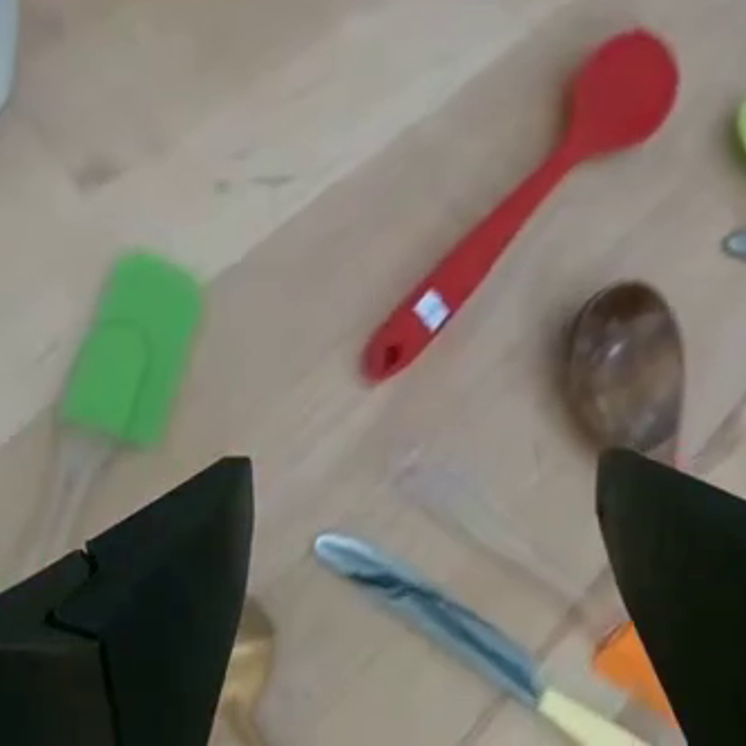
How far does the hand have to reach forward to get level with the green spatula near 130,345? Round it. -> Around 13 centimeters to go.
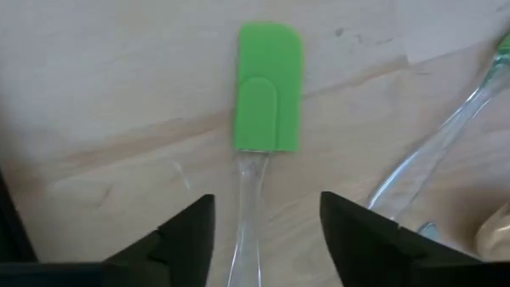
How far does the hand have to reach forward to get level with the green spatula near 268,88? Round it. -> Around 4 centimeters to go.
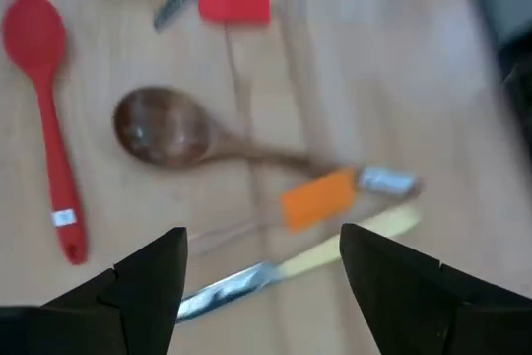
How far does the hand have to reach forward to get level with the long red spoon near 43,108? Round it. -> Around 13 centimeters to go.
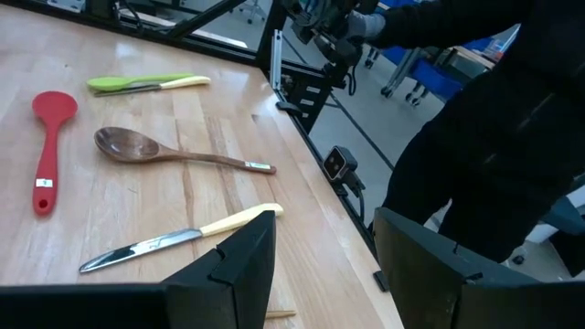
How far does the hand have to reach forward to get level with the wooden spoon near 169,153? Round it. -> Around 27 centimeters to go.
